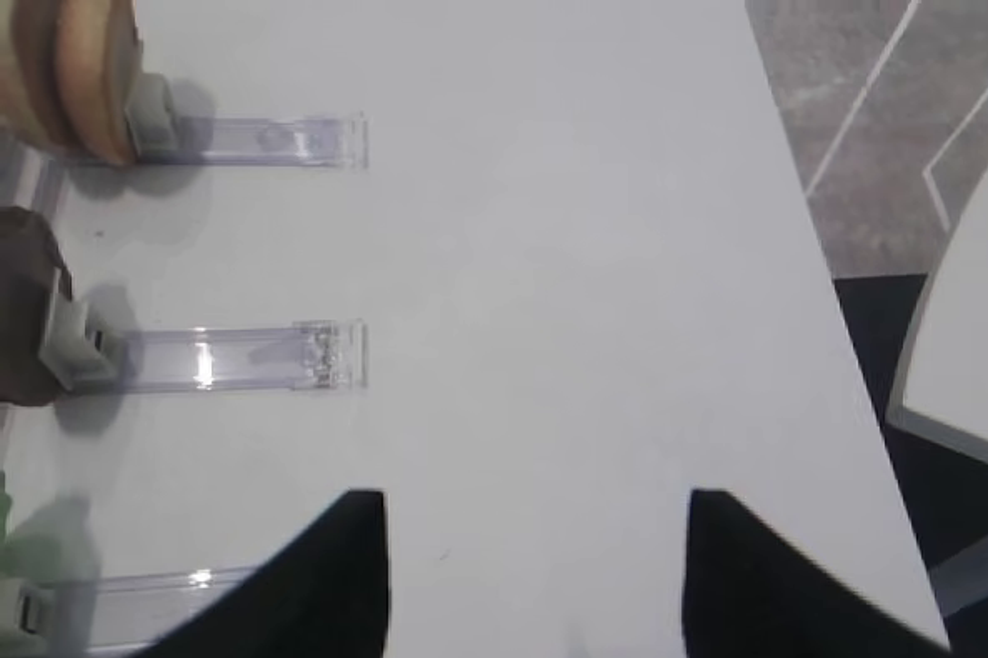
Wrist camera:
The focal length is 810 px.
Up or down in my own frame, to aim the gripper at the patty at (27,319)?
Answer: down
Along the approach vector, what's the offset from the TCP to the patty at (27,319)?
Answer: about 0.233 m
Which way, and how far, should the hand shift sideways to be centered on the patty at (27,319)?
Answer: 0.217 m left
